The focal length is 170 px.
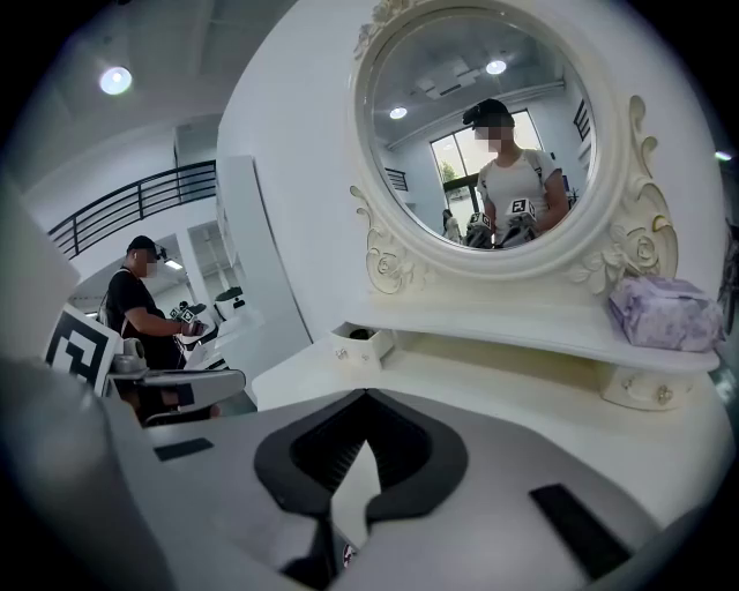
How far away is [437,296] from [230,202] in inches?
49.51

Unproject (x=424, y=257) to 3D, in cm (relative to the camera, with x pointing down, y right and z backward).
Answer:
(-9.2, 11.5, -35.1)

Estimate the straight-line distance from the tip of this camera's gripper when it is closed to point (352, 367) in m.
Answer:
0.29

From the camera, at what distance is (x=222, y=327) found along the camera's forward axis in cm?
128.1

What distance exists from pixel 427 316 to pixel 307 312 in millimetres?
923

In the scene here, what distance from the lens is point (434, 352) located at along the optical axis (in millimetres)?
353

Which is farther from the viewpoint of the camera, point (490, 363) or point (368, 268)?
point (368, 268)

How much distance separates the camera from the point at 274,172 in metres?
0.74

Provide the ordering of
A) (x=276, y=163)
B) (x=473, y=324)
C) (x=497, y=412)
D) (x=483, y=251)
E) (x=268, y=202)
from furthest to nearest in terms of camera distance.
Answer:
(x=268, y=202) → (x=276, y=163) → (x=483, y=251) → (x=473, y=324) → (x=497, y=412)

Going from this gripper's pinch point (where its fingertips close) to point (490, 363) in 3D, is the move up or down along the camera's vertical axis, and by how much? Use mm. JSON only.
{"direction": "down", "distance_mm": 58}

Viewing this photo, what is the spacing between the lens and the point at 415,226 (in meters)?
0.35

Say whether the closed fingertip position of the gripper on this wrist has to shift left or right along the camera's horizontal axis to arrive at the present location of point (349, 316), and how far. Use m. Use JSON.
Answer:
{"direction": "left", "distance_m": 0.045}

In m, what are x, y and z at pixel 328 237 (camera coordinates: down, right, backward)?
(-0.247, -0.156, -0.632)

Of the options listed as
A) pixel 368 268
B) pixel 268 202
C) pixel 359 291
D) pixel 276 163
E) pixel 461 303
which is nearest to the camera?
pixel 461 303

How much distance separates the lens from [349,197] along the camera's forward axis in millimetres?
481

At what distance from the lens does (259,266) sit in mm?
992

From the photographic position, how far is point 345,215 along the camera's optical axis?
20.59 inches

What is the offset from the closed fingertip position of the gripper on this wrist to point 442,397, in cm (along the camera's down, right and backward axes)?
(9.9, 12.3, -13.8)

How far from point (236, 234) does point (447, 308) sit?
118.9cm

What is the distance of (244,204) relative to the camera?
882 mm

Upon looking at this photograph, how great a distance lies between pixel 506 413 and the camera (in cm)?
17.7

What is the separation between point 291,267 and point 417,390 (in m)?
0.99

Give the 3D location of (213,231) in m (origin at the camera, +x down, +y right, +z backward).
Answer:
(-1.240, -2.743, -2.334)

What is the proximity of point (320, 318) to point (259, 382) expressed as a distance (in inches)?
23.14

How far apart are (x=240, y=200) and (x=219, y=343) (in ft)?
3.00

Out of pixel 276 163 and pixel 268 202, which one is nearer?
pixel 276 163

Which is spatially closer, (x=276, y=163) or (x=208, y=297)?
(x=276, y=163)
